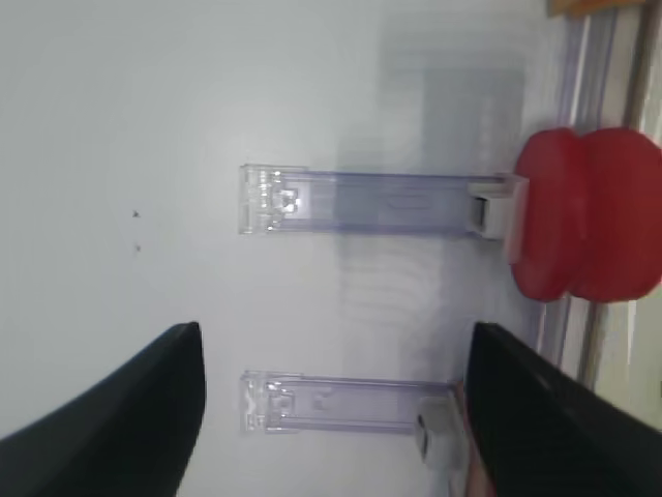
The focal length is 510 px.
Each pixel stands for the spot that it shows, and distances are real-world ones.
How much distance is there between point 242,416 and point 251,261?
10.2 cm

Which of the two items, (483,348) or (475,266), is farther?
(475,266)

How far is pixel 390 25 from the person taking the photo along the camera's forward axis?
265mm

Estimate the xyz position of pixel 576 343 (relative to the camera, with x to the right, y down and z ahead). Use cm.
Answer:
(14.2, 6.8, 29.8)

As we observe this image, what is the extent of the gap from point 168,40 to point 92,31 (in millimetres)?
41

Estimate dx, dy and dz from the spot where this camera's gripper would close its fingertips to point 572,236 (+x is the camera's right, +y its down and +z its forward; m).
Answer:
(0.093, -0.024, 0.079)

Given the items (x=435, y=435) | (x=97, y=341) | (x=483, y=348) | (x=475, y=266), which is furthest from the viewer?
(x=97, y=341)

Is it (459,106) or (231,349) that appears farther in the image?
(231,349)

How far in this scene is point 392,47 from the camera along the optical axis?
0.267 m

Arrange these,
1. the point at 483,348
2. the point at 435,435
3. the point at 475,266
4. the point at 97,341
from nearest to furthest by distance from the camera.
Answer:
the point at 483,348 < the point at 435,435 < the point at 475,266 < the point at 97,341

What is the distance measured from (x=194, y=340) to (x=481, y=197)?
184mm

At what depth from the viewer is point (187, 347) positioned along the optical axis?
0.107 m

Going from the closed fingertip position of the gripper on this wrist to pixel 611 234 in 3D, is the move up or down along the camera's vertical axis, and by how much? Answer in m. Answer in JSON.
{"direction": "up", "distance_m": 0.024}

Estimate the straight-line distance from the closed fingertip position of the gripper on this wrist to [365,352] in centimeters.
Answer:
19.3

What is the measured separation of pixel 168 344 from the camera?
103 millimetres

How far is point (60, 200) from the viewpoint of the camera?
294mm

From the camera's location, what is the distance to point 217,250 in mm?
296

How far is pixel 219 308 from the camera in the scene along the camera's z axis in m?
0.304

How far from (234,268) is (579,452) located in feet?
0.809

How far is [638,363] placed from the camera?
0.985ft

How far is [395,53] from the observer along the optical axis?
26.8 centimetres

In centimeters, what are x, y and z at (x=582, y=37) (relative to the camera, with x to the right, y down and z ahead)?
(12.8, -9.6, 26.1)

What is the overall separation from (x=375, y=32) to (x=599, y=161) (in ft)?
0.414

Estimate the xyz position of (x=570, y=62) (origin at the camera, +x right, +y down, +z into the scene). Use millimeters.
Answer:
(123, -84, 264)

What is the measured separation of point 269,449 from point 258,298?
0.331 feet

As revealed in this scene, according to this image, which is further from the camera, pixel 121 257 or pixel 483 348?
pixel 121 257

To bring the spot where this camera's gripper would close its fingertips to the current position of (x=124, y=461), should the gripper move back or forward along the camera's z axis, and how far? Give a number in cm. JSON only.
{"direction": "back", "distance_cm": 4.2}
